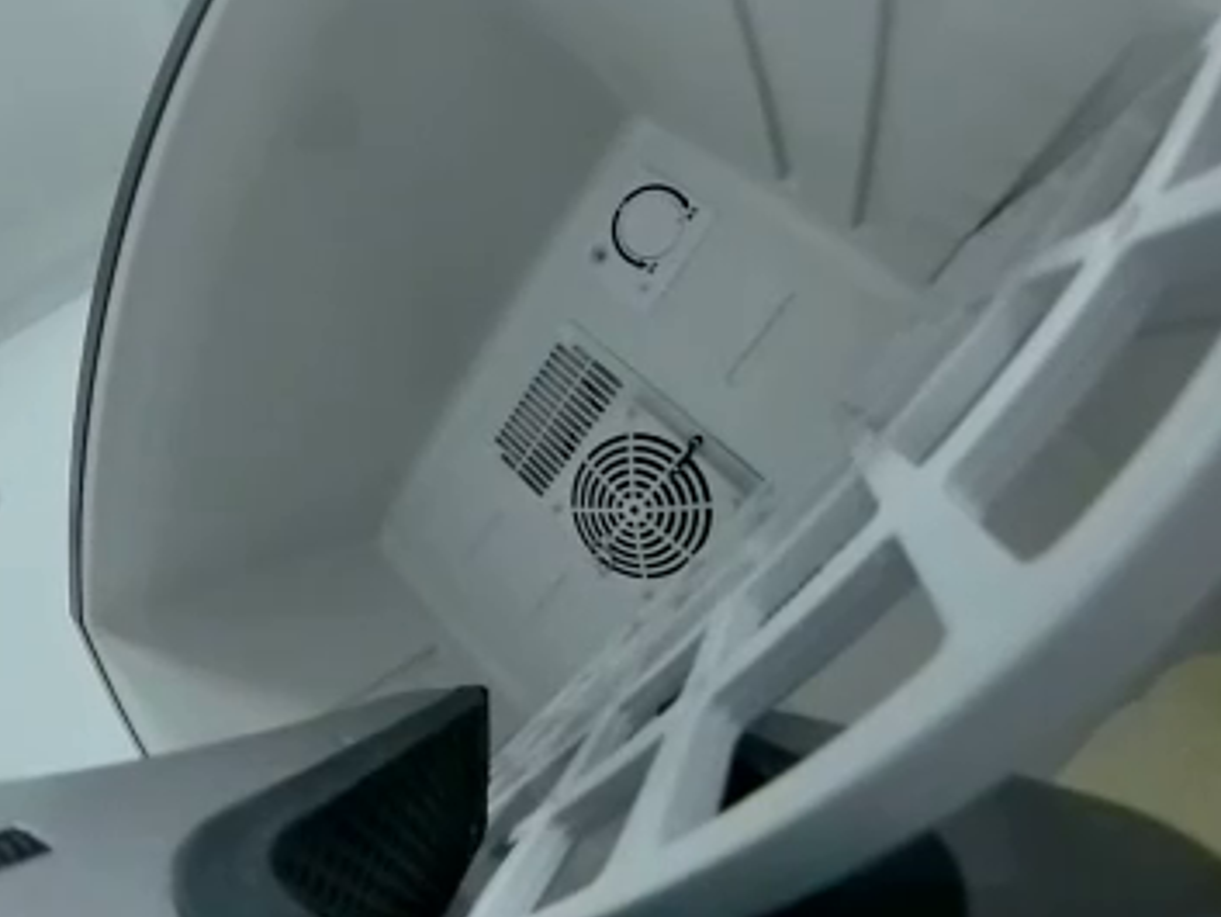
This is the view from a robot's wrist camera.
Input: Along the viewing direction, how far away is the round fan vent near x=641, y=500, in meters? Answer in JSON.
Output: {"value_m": 0.271}
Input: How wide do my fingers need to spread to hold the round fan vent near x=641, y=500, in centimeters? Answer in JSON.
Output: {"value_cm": 7.8}
